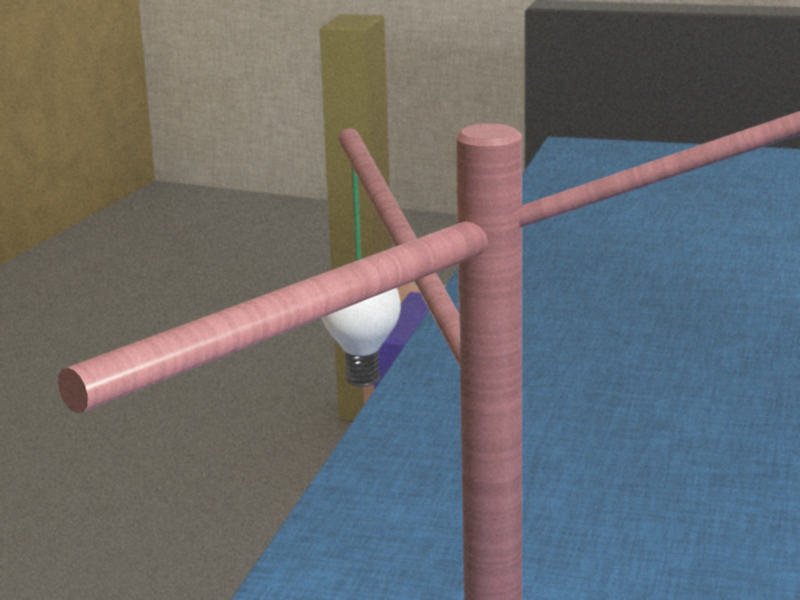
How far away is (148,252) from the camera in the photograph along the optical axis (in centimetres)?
383.3

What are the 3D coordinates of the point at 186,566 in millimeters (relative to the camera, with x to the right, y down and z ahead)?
(-335, 417, 2499)

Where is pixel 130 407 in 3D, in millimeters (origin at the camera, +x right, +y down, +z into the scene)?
(-513, 205, 3035)

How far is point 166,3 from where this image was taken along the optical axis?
13.599ft

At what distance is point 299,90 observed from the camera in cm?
407.7

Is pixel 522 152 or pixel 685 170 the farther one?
pixel 522 152

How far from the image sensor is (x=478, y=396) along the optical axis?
1.952 feet

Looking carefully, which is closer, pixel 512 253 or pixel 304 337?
pixel 512 253

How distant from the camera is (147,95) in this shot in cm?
427.1

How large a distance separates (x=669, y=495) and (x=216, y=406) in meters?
2.022

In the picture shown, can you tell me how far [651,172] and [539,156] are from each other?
1263 mm

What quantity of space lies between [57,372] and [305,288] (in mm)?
2771

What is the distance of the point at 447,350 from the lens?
4.321ft

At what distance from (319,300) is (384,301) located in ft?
0.796

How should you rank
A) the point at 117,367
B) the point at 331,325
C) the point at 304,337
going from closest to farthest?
the point at 117,367, the point at 331,325, the point at 304,337

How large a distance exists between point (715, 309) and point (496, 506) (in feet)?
2.651

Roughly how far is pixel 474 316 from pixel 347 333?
17.7 cm

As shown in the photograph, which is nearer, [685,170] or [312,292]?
[312,292]

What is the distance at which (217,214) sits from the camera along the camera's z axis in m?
4.077

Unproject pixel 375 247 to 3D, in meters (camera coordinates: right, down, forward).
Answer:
(-0.043, -0.093, 2.810)

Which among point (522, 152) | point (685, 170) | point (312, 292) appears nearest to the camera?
point (312, 292)

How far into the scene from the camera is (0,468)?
2.821 m

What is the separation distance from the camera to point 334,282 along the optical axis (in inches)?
20.30
